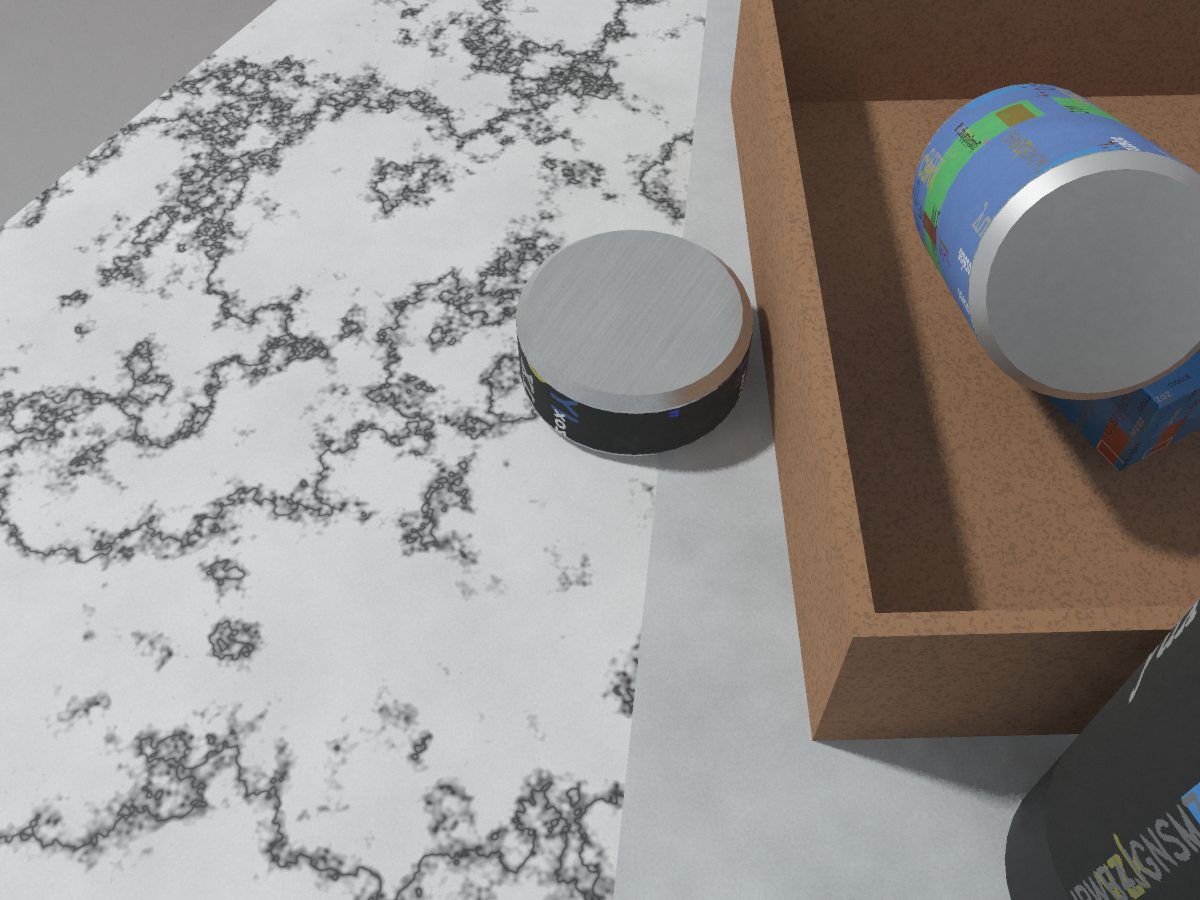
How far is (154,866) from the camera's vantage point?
360 mm

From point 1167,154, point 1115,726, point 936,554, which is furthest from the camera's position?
point 936,554

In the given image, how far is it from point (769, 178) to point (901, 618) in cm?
18.7

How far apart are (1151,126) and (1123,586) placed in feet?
0.771

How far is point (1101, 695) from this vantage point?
0.356 meters

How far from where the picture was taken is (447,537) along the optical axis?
422 millimetres

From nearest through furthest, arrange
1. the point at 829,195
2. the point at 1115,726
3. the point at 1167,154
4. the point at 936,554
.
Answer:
the point at 1115,726 < the point at 1167,154 < the point at 936,554 < the point at 829,195

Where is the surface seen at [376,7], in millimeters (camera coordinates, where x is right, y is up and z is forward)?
(-107, 213, 586)

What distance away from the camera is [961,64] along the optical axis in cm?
52.8

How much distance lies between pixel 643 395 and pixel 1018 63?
25.1 cm

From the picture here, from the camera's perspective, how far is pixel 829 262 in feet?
1.604

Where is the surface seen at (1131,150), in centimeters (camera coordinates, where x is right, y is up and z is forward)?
(14.4, 8.1, 33.1)

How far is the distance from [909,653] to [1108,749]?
2.26 inches

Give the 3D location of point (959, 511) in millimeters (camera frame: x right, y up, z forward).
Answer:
(125, -21, 424)

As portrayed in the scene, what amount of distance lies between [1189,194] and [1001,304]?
0.056 meters

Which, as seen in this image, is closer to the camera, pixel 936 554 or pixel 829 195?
pixel 936 554

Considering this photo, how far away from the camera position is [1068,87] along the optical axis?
21.24 inches

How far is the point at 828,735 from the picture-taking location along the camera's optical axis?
37.7 centimetres

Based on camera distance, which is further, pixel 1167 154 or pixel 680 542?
pixel 680 542

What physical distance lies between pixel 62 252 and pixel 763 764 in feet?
1.132

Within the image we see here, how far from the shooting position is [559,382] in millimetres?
418

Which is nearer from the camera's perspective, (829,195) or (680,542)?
(680,542)

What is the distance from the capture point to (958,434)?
0.442 meters
